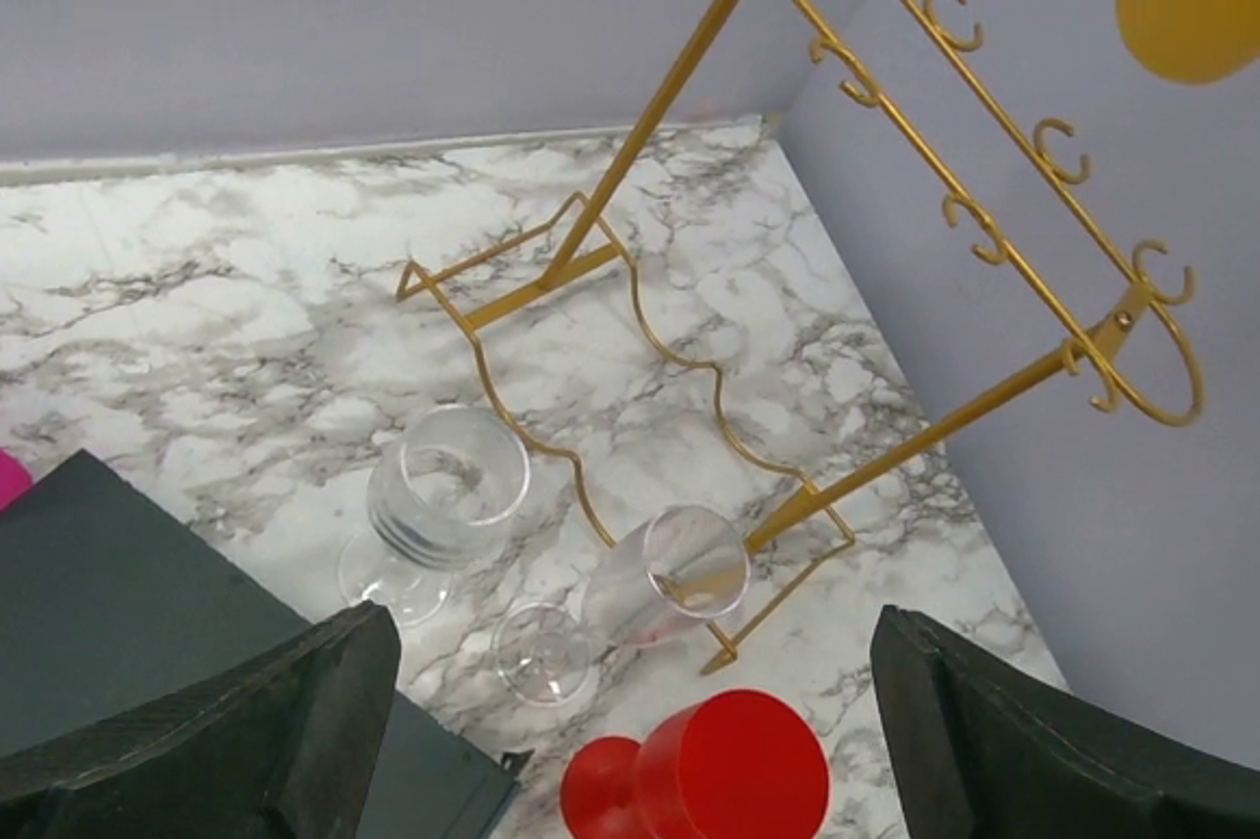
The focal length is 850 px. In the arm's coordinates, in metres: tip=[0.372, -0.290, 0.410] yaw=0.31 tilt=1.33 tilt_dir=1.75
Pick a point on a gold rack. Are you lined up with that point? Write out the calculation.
Gold rack: at (1094, 343)
Spot straight below the gripper: (333, 813)
Gap right in the picture ≈ 0.235 m
Gap up in the picture ≈ 0.173 m
Picture right, in the arm's axes = (cos(yaw), sin(yaw)) = (cos(0.31), sin(0.31)) = (0.952, 0.305)
Picture up, in the arm's axes = (-sin(yaw), cos(yaw)) = (-0.305, 0.952)
Move = gap right * picture right + gap up * picture up = 0.235 * (0.952, 0.305) + 0.173 * (-0.305, 0.952) = (0.171, 0.236) m
Goal = tip + move = (0.372, -0.290) + (0.171, 0.236) = (0.543, -0.054) m
Distance to move = sqrt(0.171^2 + 0.236^2) = 0.291 m
Lined up (within 0.02 m)? 0.291 >= 0.02, so no
